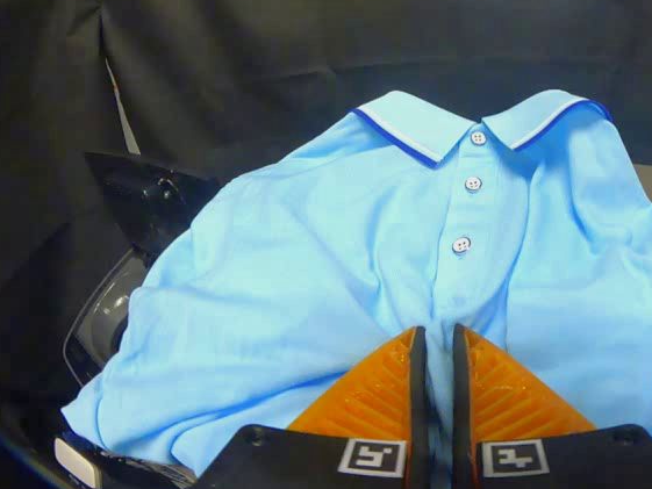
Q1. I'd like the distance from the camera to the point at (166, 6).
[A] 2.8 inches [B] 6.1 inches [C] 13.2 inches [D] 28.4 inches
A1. [D] 28.4 inches

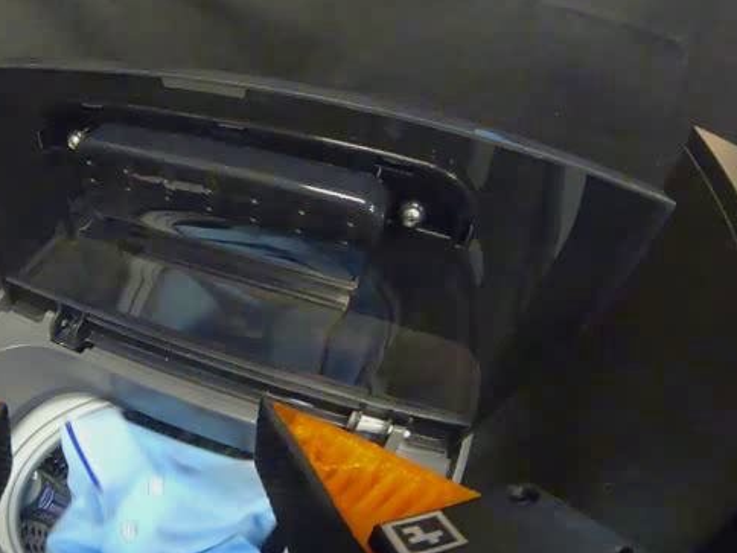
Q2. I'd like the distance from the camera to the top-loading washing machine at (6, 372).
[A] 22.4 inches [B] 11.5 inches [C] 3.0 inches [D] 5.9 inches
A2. [B] 11.5 inches

